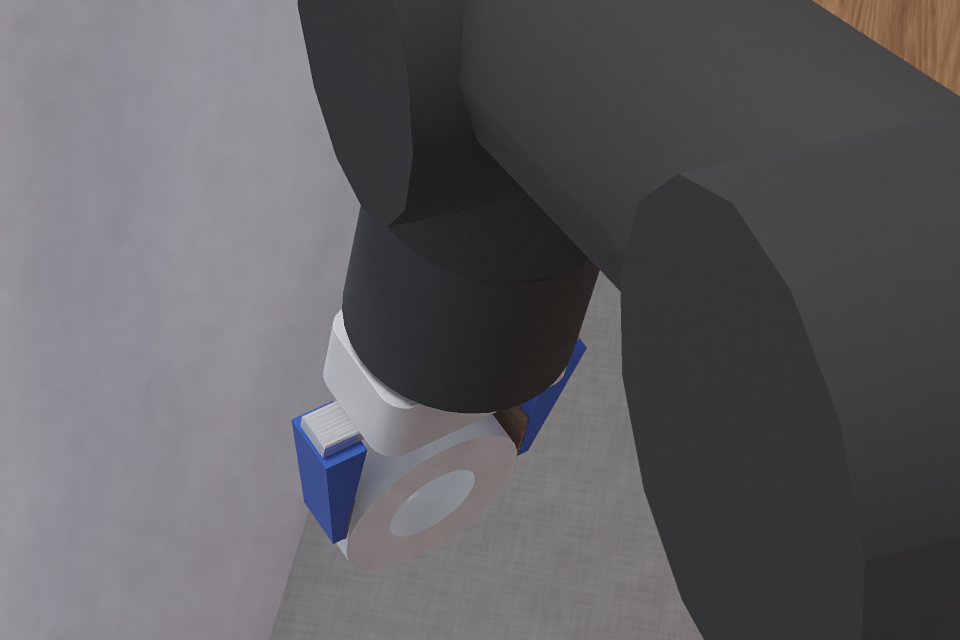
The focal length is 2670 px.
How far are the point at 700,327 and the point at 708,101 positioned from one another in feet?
0.267

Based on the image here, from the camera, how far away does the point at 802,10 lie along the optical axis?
0.538 meters

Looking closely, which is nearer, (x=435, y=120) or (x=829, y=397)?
(x=829, y=397)

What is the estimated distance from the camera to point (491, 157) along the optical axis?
0.637 metres

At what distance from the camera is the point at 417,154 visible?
625 mm

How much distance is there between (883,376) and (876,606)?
3.5 cm

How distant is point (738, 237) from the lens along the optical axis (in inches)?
16.22

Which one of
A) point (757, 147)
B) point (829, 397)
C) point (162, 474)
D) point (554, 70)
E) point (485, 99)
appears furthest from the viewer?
point (162, 474)

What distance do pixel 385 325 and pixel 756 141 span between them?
0.271 metres

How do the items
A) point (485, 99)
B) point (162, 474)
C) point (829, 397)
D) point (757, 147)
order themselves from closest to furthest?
point (829, 397), point (757, 147), point (485, 99), point (162, 474)

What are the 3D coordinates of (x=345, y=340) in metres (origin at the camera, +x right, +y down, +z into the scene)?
(-0.039, 0.006, 0.770)

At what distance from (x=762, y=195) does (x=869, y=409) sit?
4.1cm

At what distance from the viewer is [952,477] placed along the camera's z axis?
0.396m

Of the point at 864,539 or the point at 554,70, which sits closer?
the point at 864,539

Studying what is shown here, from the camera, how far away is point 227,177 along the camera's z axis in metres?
1.602

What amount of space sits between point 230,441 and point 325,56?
105.8 centimetres

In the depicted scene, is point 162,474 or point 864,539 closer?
point 864,539

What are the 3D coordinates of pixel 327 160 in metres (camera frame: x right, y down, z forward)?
(-0.111, -0.116, 1.937)

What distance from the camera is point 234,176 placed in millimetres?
1622

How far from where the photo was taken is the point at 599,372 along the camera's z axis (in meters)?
2.197

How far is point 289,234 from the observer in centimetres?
182.9

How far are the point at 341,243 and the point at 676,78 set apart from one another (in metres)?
1.537

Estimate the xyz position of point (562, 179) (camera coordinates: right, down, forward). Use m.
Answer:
(0.017, -0.029, 0.553)
